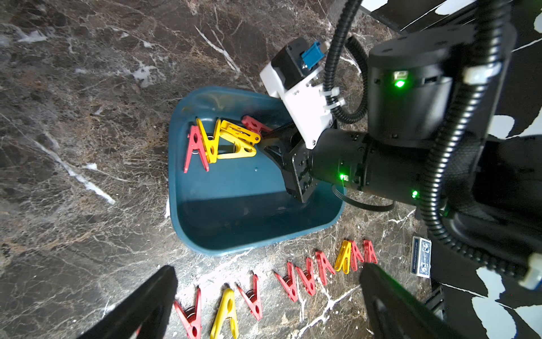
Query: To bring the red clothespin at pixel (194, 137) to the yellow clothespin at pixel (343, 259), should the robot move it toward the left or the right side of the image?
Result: Right
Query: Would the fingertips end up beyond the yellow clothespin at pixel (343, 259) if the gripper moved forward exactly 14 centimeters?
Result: No
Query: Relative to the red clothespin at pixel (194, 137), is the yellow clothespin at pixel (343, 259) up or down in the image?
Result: Down
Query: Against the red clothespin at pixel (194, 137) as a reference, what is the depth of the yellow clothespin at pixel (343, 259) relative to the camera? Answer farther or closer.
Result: Farther
